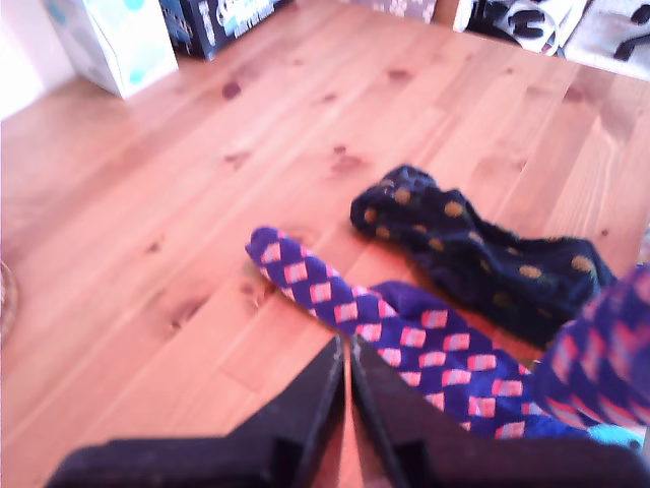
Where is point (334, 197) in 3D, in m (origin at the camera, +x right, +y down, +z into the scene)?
(0.003, -0.056, 0.500)

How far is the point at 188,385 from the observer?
0.373 m

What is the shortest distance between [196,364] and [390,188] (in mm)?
241

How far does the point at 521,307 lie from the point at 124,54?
1.842 feet

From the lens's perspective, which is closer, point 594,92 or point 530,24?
point 594,92

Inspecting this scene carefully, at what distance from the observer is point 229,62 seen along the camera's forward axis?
67.7cm

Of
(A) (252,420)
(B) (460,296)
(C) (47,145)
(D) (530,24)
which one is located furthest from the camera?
(D) (530,24)

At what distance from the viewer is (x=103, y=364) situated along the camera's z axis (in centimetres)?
38.7

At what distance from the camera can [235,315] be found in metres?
0.412

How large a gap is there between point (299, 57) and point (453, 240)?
422 mm

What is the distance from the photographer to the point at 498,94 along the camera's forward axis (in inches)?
23.92

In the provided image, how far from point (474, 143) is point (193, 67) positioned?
41.5 cm

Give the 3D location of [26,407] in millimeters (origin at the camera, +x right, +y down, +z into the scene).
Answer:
(-242, 125, 366)

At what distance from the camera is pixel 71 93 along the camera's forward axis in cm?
63.9

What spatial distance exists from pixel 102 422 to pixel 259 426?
33.5 cm

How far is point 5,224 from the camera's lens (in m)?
0.490

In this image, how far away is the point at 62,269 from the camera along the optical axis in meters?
0.450

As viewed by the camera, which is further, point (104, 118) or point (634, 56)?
point (634, 56)

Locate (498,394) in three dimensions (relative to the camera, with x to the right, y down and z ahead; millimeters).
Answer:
(120, 105, 334)

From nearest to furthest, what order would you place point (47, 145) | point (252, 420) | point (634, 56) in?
point (252, 420) < point (47, 145) < point (634, 56)

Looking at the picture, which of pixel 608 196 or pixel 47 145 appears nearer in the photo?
pixel 608 196

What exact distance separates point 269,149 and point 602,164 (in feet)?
1.251

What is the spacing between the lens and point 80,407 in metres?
0.365
